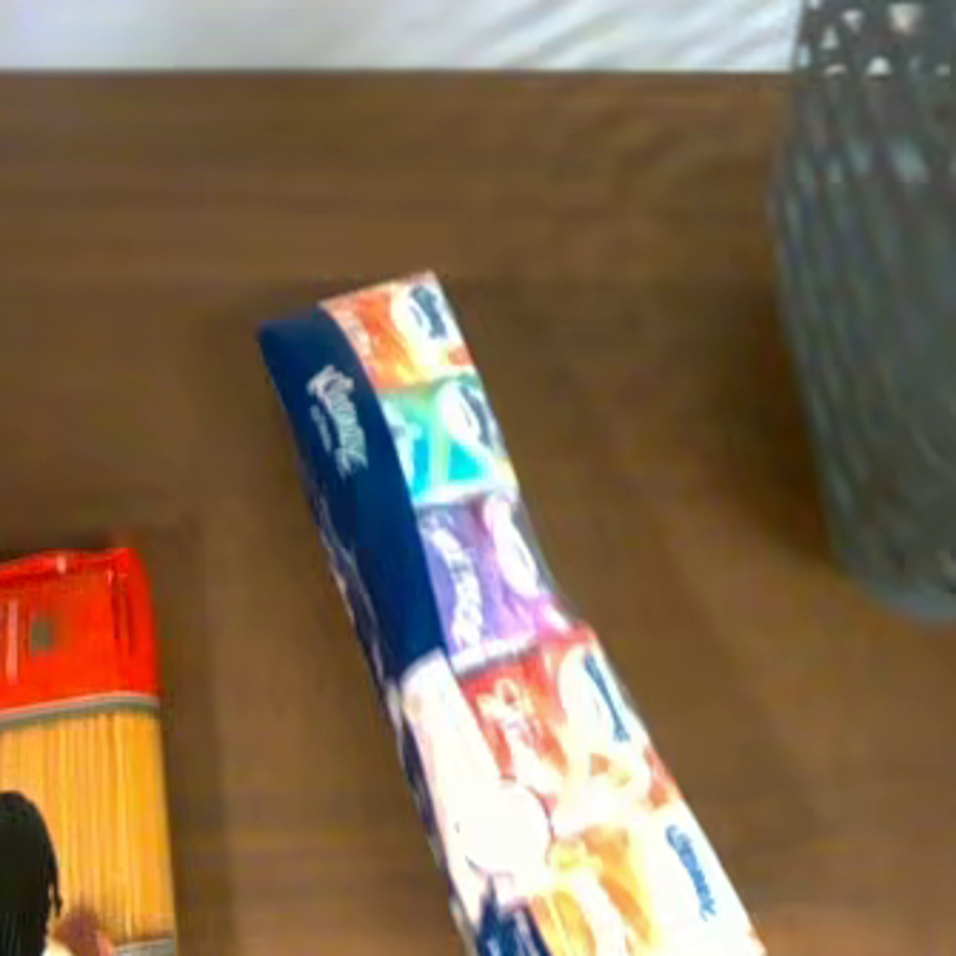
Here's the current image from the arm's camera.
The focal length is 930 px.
Prompt: Dragging the mouse pointer from the orange spaghetti pack @ x=29, y=669 to the multicoloured tissue pack @ x=600, y=914 in this image, which way would it move, right or left?
Response: right

Prompt: If a scanner swept across the photo starting from its left edge, which would it reach first, the multicoloured tissue pack @ x=600, y=914 or the orange spaghetti pack @ x=29, y=669?
Response: the orange spaghetti pack

